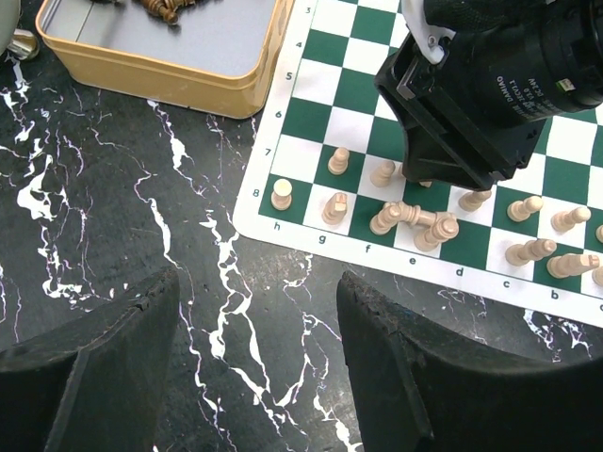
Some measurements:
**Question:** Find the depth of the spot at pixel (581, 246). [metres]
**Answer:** 0.344 m

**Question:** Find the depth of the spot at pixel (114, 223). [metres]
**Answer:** 0.319 m

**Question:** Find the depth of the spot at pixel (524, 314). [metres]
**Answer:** 0.328 m

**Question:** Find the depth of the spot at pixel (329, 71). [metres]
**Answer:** 0.366 m

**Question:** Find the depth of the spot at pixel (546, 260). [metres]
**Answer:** 0.339 m

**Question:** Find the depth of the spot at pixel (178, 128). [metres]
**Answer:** 0.344 m

